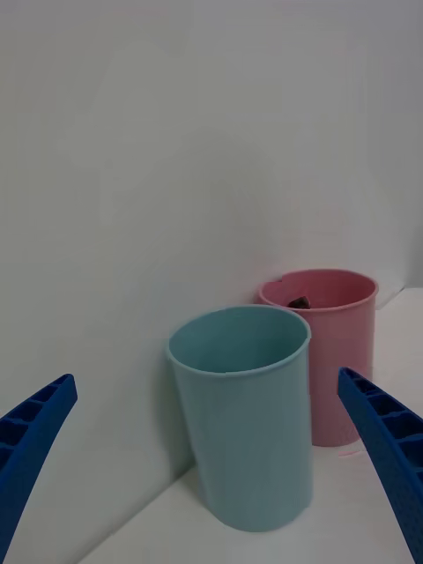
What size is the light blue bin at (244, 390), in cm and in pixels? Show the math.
Real size ≈ 26.5 cm
Edge pixels: (237, 307), (240, 529)
Size in pixels = √((240 − 237)² + (529 − 307)²) = 222 px
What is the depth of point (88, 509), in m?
0.405
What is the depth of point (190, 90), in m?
0.405
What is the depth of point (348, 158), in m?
0.654
